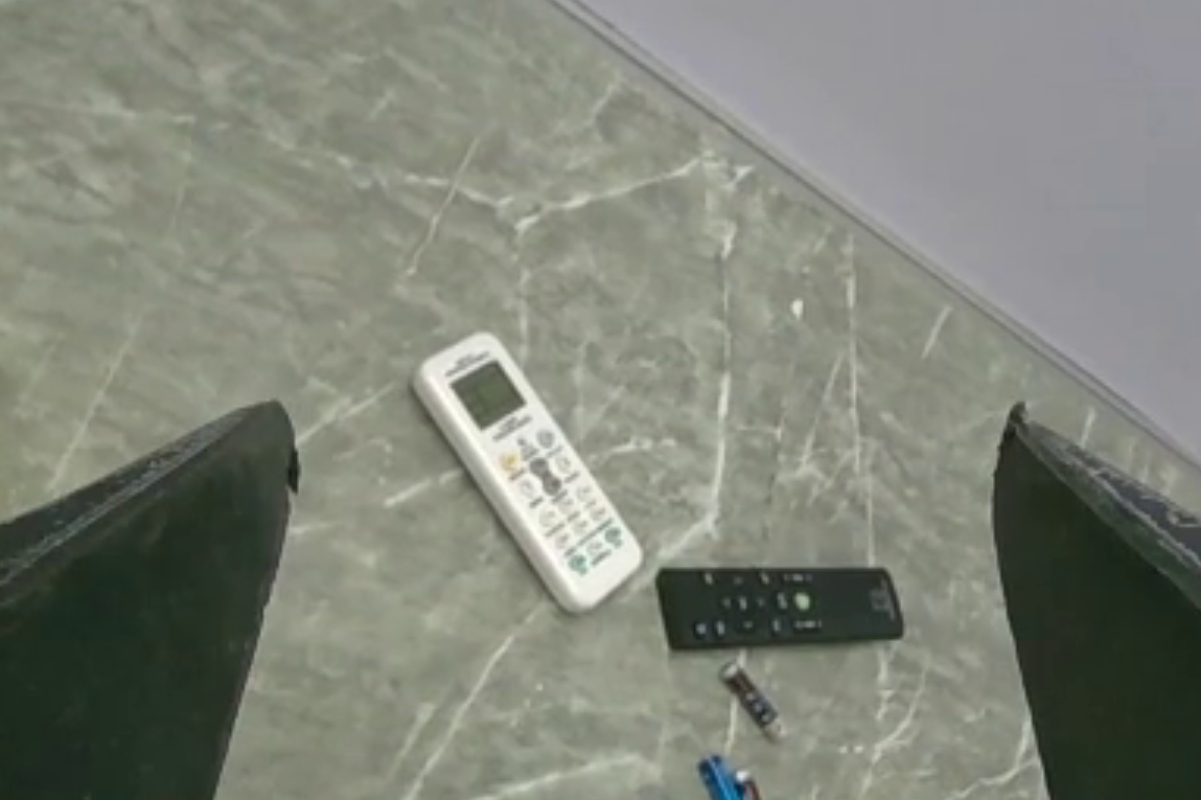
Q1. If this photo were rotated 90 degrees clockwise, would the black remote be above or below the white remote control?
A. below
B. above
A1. A

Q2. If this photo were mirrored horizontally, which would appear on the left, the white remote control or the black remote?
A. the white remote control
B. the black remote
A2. B

